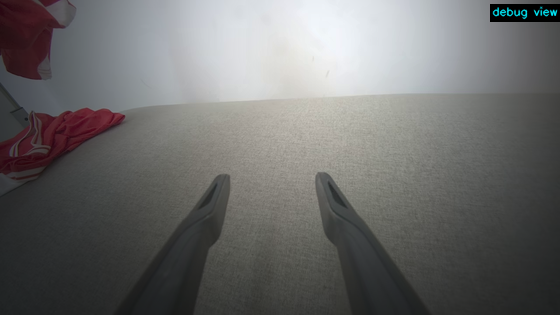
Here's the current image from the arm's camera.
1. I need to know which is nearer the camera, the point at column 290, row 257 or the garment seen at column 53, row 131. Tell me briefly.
Closer: the point at column 290, row 257
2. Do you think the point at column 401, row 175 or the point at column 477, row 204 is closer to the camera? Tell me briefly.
The point at column 477, row 204 sits closer.
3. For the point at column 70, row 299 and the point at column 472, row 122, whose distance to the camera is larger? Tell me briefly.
The point at column 472, row 122 sits farther back.
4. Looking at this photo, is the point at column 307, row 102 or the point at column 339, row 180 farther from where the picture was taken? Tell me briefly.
The point at column 307, row 102, by depth.
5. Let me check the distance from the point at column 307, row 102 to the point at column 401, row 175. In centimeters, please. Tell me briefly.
Estimated: 22 cm.
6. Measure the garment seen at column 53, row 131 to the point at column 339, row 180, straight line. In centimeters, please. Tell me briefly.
About 51 cm.
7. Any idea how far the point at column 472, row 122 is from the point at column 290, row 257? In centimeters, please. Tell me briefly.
Around 26 cm.
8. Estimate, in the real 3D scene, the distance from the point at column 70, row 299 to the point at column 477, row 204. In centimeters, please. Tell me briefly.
Approximately 33 cm.
